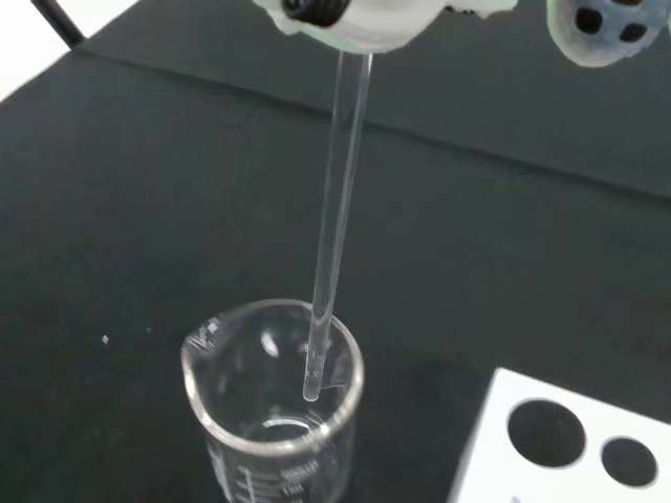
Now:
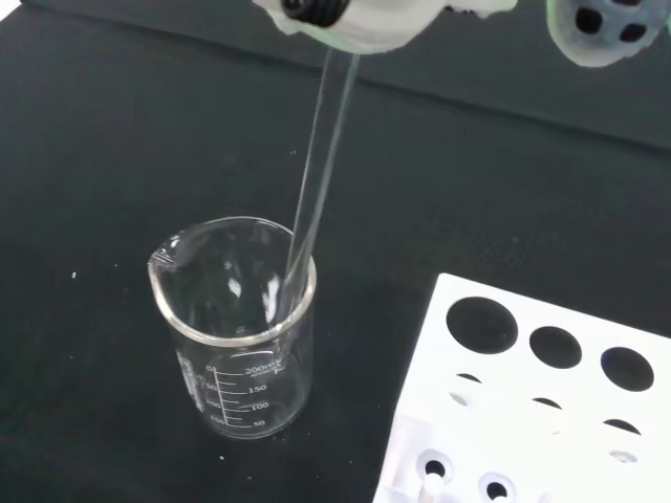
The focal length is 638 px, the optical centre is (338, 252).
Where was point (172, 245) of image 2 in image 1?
[209, 329]
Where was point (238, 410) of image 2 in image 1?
out of view
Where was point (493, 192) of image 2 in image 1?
[546, 259]
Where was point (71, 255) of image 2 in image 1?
[103, 317]
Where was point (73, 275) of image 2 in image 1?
[104, 338]
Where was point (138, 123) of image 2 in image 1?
[177, 176]
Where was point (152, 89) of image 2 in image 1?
[192, 141]
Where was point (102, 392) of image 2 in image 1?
[127, 473]
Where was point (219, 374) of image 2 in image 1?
[252, 475]
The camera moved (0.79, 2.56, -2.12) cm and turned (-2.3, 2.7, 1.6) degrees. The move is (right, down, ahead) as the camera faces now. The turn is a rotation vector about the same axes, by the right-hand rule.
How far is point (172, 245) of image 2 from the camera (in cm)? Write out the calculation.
In image 1: (209, 329)
Lens distortion: small
With the camera's turn undone = (209, 329) rotated by (2.3, -2.7, -1.6) degrees = (180, 308)
Parallax in y = 308 − 245 = 63 px
Pixels from centre = 308 − 252 = 56 px
Depth = (focal length × move down − pixels from centre × move ahead) ÷ parallax = (638 × 2.56 − 56 × (-2.12)) ÷ 63 = (1633.28 − (-118.72)) ÷ 63 = 1752 ÷ 63 = 27.8 cm
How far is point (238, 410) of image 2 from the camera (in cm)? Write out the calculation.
In image 1: out of view, so can't triangulate
Depth ≈ 29.7 cm
